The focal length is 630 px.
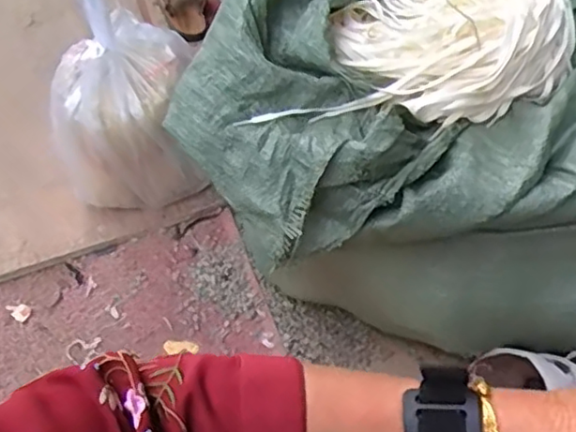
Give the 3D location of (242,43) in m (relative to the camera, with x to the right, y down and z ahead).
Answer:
(-0.047, -0.178, 0.648)

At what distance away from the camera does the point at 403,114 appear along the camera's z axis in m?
0.630

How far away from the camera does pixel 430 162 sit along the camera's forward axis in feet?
2.050

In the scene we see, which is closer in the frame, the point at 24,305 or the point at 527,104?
the point at 527,104

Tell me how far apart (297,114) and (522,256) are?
27.2 centimetres

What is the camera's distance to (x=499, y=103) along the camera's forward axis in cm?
66.1

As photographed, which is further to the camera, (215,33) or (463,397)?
(215,33)

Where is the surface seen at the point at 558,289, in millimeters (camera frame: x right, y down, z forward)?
(281, 76, 671)

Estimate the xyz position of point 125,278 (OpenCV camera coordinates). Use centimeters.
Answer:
(-24.3, 9.4, 92.2)

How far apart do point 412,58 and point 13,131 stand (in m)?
1.086

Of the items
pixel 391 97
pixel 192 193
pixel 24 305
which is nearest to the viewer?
pixel 391 97

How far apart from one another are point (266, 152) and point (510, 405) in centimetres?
36.7

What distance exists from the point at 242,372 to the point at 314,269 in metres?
0.563

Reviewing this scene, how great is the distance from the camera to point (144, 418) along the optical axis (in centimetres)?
29.9

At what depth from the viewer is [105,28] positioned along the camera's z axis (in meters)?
0.867

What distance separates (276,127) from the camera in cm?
62.8

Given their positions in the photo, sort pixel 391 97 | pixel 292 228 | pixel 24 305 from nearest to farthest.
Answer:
1. pixel 292 228
2. pixel 391 97
3. pixel 24 305

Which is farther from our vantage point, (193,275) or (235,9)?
(193,275)

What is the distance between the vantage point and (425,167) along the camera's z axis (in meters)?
0.623

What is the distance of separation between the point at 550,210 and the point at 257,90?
306 mm

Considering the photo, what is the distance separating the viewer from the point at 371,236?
0.641 m

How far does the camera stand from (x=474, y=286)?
0.670 m

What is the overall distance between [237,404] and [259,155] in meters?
0.340
